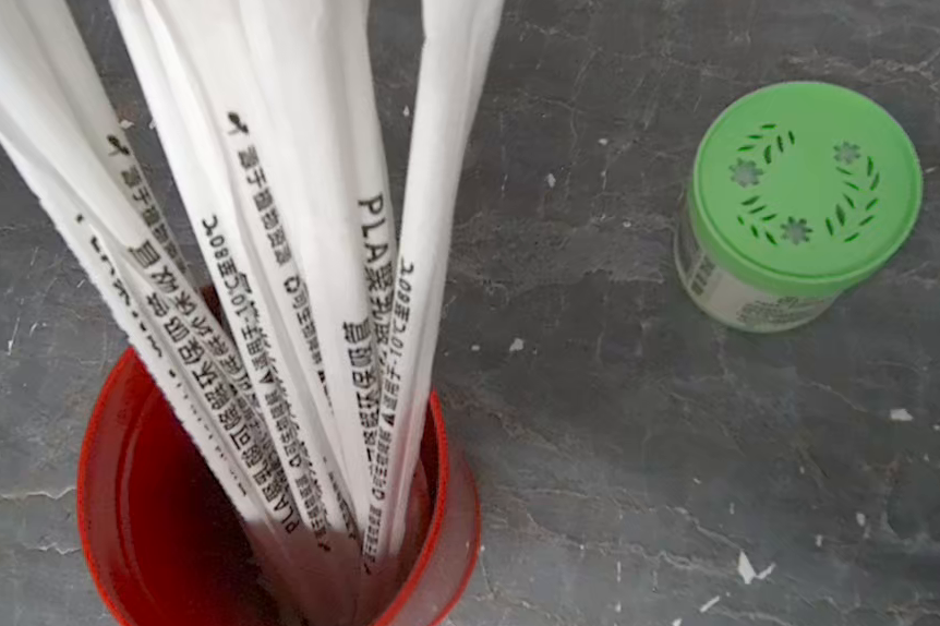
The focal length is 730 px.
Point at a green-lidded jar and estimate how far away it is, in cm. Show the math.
Position in the image: (800, 207)
Opposite edges: (720, 115), (853, 286)
Size in pixels = √((853 − 720)² + (286 − 115)²) = 217 px
Physical size ≈ 6.8 cm
Distance = focal length × physical size / size in pixels = 730 × 6.8 / 217 = 22.9 cm
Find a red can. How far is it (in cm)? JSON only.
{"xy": [160, 530], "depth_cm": 20.9}
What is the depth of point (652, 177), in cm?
29.8
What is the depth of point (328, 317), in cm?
15.7
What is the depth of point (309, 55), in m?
0.115
